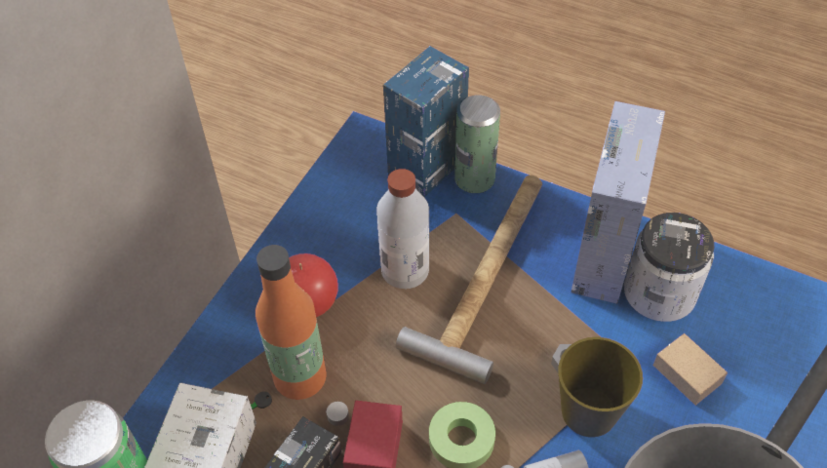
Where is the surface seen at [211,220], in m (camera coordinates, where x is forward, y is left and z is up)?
(1.714, 0.366, 0.024)

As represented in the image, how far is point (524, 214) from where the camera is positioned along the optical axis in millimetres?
1188

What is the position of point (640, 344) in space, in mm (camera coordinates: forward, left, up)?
(1098, -263, -128)

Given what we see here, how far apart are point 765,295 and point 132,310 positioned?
0.996m

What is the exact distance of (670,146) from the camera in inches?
85.45

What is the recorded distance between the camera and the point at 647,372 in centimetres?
107.6

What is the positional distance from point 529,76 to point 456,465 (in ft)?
4.852

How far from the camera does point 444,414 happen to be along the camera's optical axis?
102.5 cm

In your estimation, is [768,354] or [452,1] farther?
[452,1]

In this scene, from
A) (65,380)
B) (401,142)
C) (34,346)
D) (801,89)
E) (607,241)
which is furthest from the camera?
(801,89)

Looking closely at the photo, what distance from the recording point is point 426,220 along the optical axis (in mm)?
1069

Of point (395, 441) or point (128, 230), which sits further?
point (128, 230)

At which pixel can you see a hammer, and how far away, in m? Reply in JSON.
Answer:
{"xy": [473, 297], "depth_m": 1.108}

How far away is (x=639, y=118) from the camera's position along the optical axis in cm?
105.2

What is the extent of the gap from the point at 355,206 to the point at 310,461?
0.373m

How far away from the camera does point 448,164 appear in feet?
4.064

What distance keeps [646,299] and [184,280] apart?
3.003 ft

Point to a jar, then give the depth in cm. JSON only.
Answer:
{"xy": [92, 439], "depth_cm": 88.4}

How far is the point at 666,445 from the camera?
930 mm
